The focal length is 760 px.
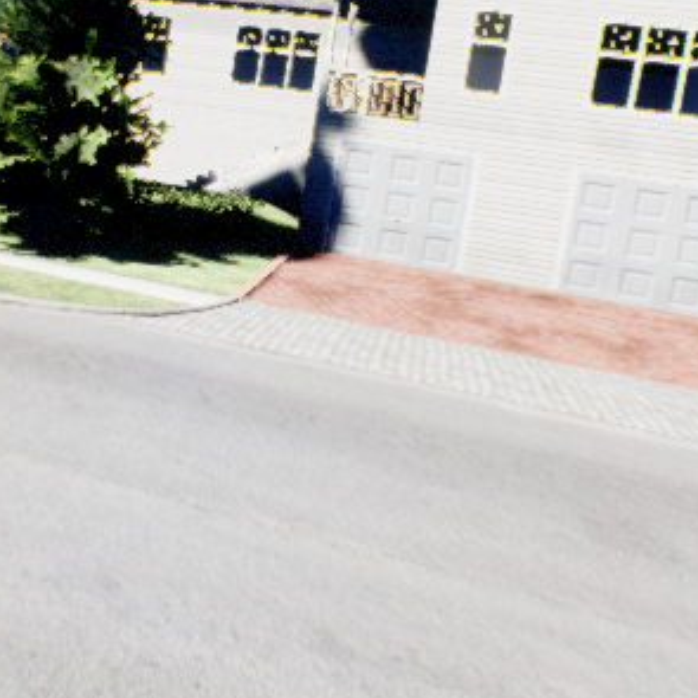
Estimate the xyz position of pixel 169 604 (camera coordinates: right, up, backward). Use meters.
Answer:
(-1.02, -1.37, -4.36)

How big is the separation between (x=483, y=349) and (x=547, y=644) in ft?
27.7

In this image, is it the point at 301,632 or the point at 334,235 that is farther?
the point at 334,235

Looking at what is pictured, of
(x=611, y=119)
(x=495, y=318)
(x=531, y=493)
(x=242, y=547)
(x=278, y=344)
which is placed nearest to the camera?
(x=242, y=547)

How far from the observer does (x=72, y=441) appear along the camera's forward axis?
20.0 feet

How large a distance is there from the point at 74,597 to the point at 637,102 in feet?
84.2

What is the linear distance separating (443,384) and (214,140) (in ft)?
53.4

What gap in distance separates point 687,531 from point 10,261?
35.3ft

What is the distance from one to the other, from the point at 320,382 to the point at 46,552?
494cm

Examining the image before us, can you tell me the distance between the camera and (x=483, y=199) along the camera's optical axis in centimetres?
1835

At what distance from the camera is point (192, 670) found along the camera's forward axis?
154 inches

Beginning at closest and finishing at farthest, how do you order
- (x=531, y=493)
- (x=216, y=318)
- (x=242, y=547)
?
(x=242, y=547) < (x=531, y=493) < (x=216, y=318)

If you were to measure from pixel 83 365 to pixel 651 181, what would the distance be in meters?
14.4

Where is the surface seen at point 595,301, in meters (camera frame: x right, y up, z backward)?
(5.45, 1.26, -18.30)

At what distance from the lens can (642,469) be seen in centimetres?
839

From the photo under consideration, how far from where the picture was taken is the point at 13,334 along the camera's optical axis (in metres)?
8.63

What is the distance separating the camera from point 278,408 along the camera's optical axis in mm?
7959

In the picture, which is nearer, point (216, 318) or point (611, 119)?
point (216, 318)

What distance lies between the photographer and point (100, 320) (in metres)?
10.1

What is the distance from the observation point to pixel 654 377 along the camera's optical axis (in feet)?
43.4

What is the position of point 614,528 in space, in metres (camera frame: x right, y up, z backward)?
(2.04, -1.34, -6.76)

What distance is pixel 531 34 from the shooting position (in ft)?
57.2

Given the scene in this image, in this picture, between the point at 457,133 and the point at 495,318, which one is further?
the point at 457,133
